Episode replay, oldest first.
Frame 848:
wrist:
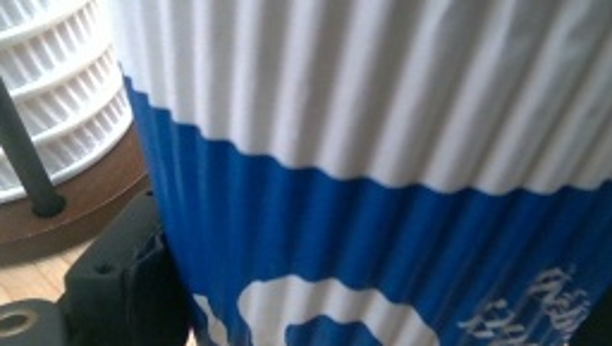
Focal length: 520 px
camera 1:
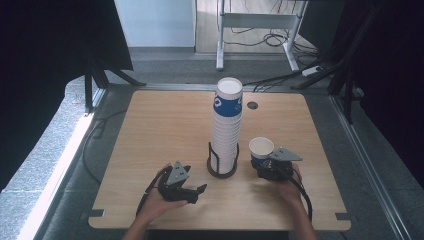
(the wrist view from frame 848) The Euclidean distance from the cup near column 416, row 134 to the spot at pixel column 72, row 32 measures 11.7 cm.
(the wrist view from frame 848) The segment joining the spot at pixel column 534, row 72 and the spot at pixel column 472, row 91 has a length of 0.5 cm.
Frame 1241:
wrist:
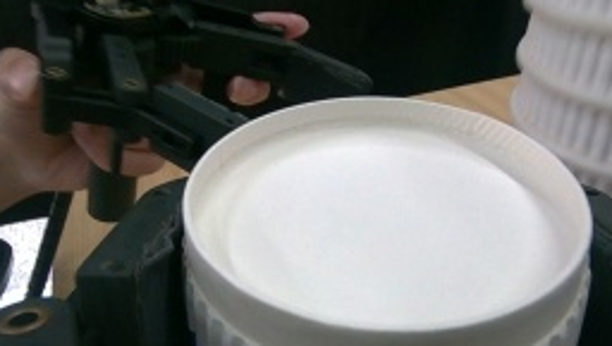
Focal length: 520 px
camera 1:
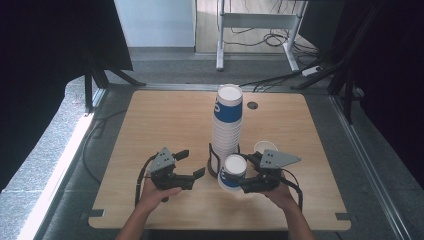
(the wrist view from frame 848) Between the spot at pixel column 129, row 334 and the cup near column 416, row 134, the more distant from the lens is the spot at pixel column 129, row 334.
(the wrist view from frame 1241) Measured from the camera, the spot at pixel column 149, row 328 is 6.8 cm away.
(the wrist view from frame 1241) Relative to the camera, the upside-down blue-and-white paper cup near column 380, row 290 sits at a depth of 6.3 cm.
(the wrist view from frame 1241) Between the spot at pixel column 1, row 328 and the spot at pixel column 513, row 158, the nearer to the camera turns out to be the spot at pixel column 1, row 328.
